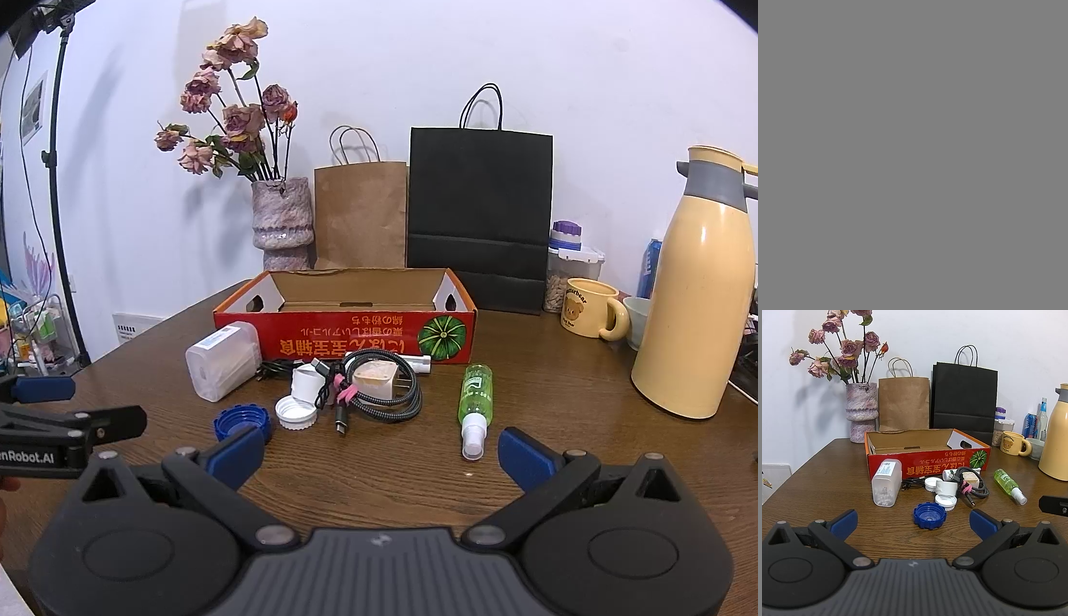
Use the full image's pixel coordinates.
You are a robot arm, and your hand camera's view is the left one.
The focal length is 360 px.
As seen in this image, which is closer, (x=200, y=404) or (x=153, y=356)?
(x=200, y=404)

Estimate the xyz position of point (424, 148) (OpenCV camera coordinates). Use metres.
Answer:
(0.079, -0.286, 0.596)

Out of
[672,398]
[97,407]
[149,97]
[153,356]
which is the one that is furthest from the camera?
[149,97]

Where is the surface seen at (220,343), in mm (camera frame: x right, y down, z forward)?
(-172, 35, 360)

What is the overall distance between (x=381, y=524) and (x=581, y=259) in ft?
1.799

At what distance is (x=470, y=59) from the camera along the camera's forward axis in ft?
1.960

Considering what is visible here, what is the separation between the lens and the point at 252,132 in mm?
587

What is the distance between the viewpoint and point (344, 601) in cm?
3.7

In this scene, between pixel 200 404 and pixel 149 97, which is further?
pixel 149 97

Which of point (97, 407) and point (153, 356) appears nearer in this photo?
point (97, 407)

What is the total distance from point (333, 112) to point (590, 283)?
63.3 centimetres

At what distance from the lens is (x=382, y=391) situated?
0.352 meters

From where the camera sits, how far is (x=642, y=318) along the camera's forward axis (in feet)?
1.428

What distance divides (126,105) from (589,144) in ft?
4.453

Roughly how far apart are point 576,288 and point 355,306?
0.386 meters

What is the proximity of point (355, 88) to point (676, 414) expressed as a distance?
818 millimetres

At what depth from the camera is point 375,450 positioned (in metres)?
0.295

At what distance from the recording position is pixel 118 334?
1190 mm

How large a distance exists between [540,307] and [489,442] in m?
0.383

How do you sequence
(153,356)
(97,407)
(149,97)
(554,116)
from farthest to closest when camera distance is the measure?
(149,97), (554,116), (153,356), (97,407)

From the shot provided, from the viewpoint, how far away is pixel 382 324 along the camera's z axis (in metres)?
0.425

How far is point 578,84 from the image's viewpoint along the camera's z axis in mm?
547

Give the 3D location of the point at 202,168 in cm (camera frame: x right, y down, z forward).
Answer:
(-35.8, -29.4, 63.4)
